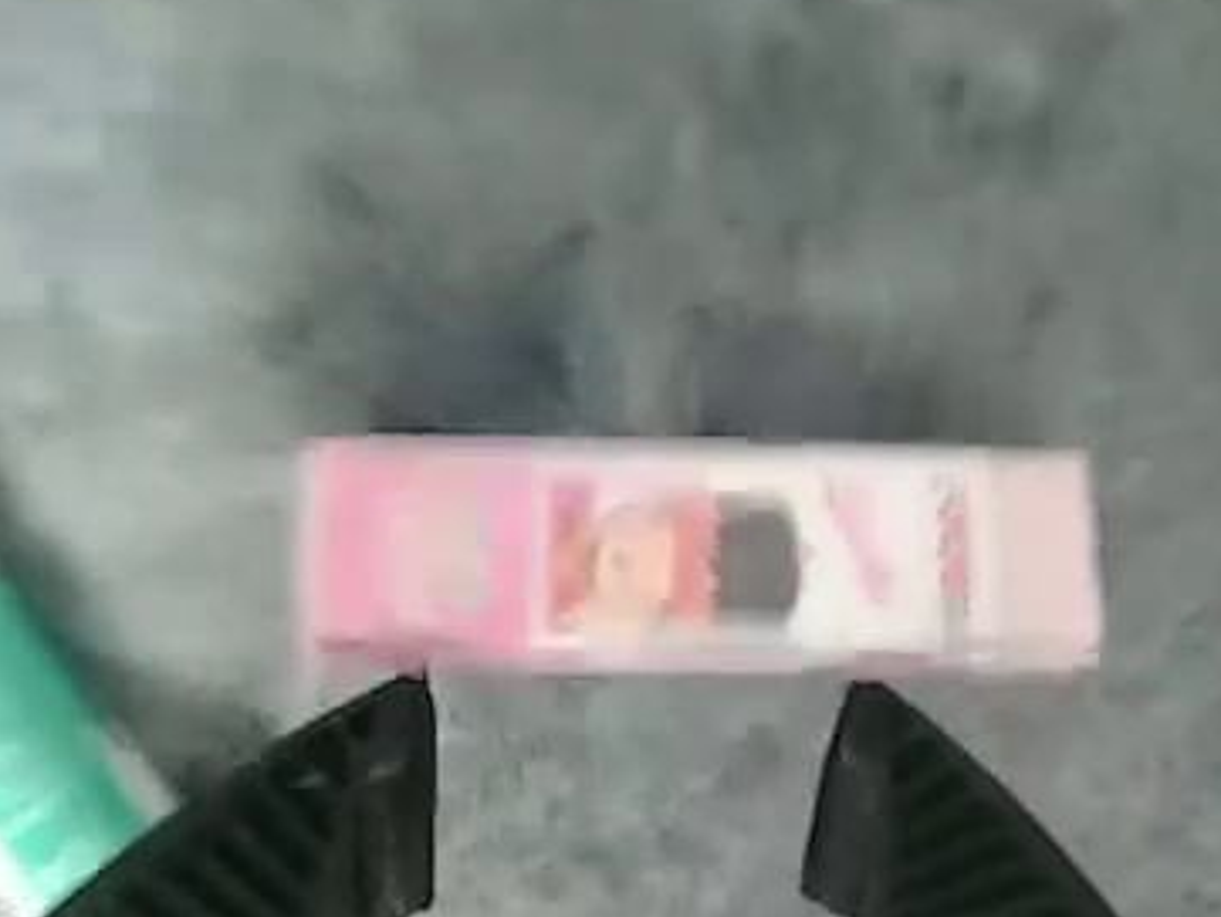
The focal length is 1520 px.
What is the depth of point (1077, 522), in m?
0.119
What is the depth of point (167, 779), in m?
0.144
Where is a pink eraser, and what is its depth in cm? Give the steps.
Pixel: (536, 556)
Edge pixels: (699, 669), (702, 446)
Size in pixels = √((702 − 699)² + (669 − 446)²) = 223 px
Actual size ≈ 1.7 cm
Distance from the camera = focal length × actual size / size in pixels = 1520 × 1.7 / 223 = 11.6 cm
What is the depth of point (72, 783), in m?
0.131
